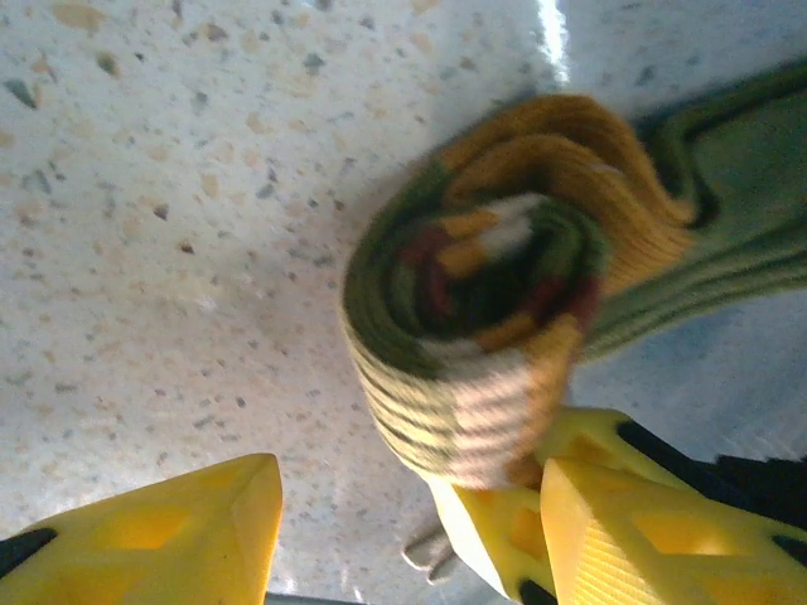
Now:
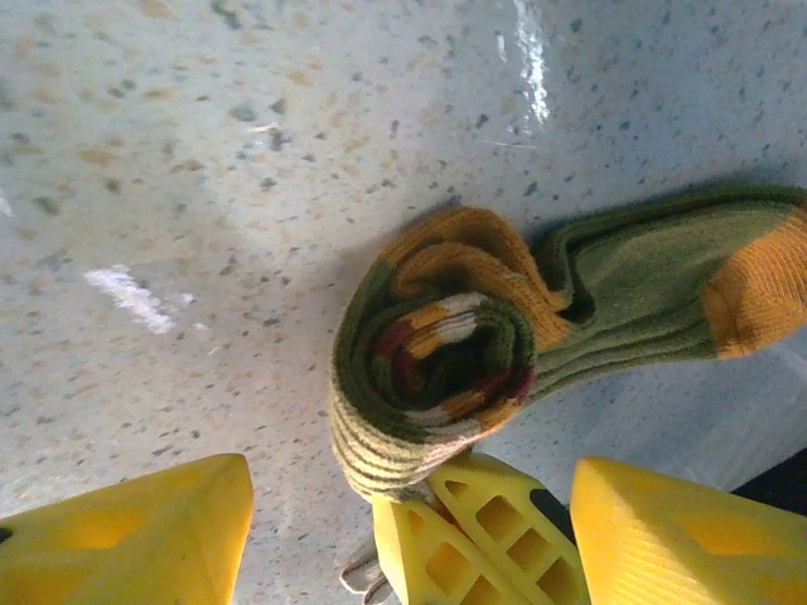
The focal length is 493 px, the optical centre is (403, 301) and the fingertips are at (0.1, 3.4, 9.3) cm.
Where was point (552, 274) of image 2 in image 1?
[670, 175]
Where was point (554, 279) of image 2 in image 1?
[672, 182]
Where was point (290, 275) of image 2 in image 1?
[345, 197]
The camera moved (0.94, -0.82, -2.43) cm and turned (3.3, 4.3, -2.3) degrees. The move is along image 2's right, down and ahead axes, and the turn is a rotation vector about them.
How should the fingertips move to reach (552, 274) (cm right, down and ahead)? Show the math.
In image 1: (670, 175)
Lens distortion: small
Corrected for the turn = (670, 175) rotated by (-3.3, -4.3, 2.3) degrees = (625, 218)
Shift in x = 625 - 552 = 73 px
Pixels from centre = 625 - 403 = 222 px
Depth = (focal length × move right - pixels from centre × move ahead) / shift = (493 × 0.94 - 222 × (-2.43)) / 73 = (463.42 - (-539.46)) / 73 = 1002.88 / 73 = 13.7 cm
Right of the camera = (x - centre x) × depth / focal length = (552 - 403) × 13.7 / 493 = 4.1 cm
Down from the camera = (y - centre y) × depth / focal length = (274 - 301) × 13.7 / 493 = -0.8 cm
From the fingertips = (right, down, depth) - fingertips = (4.1, -0.8, 13.7) - (0.1, 3.4, 9.3) = (4.0, -4.2, 4.4) cm
Would the fingertips close on that exact spot? no
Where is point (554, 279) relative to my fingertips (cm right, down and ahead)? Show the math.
In image 1: (672, 182)
Lens distortion: small
Corrected for the turn = (672, 182) rotated by (-3.3, -4.3, 2.3) degrees = (627, 225)
Shift in x = 627 - 554 = 73 px
Pixels from centre = 627 - 403 = 224 px
Depth = (focal length × move right - pixels from centre × move ahead) / shift = (493 × 0.94 - 224 × (-2.43)) / 73 = (463.42 - (-544.32)) / 73 = 1007.74 / 73 = 13.8 cm
Right of the camera = (x - centre x) × depth / focal length = (554 - 403) × 13.8 / 493 = 4.2 cm
Down from the camera = (y - centre y) × depth / focal length = (279 - 301) × 13.8 / 493 = -0.6 cm
From the fingertips = (right, down, depth) - fingertips = (4.2, -0.6, 13.8) - (0.1, 3.4, 9.3) = (4.1, -4.0, 4.5) cm
Would the fingertips close on that exact spot? no
